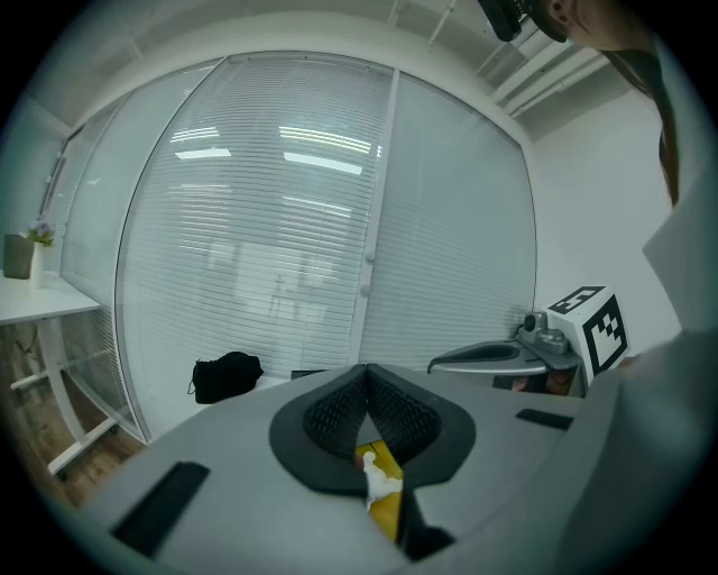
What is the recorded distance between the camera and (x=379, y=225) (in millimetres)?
565

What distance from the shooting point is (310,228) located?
51.5cm

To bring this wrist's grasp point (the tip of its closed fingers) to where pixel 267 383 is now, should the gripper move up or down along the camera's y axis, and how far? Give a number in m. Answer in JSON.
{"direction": "down", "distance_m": 0.244}

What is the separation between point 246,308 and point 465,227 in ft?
2.921

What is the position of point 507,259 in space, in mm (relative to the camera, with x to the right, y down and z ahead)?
(754, -130, 707)

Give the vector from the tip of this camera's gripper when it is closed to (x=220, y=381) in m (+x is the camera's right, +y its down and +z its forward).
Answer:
(-0.358, 0.186, 0.206)

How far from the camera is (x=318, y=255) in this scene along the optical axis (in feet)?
1.715

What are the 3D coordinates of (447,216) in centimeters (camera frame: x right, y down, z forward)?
(35.2, -28.3, 62.2)

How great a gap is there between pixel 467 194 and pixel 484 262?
0.319 meters

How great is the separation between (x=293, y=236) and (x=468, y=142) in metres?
1.026

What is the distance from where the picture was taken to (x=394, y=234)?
574 mm

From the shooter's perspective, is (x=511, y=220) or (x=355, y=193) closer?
(x=355, y=193)

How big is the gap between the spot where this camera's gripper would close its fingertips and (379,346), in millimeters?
490

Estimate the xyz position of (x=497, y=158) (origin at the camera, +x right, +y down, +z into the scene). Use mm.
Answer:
(826, -766, 712)

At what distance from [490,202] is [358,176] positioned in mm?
679

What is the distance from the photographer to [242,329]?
477 millimetres

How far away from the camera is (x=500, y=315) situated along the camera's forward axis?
2.300 feet

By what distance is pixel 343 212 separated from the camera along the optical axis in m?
0.536

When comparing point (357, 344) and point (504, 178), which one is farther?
point (504, 178)

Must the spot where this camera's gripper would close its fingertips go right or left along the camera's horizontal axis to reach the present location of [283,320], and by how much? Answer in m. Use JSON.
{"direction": "left", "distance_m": 0.255}

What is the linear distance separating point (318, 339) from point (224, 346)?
32.7 centimetres

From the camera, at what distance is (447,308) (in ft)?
2.051

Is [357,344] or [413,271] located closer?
[357,344]

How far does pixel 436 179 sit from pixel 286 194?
1.961 ft

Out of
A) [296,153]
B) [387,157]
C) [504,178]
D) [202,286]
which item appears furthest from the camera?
[504,178]

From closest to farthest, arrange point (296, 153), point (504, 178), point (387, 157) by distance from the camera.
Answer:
1. point (296, 153)
2. point (387, 157)
3. point (504, 178)

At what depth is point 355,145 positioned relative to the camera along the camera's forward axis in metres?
0.538
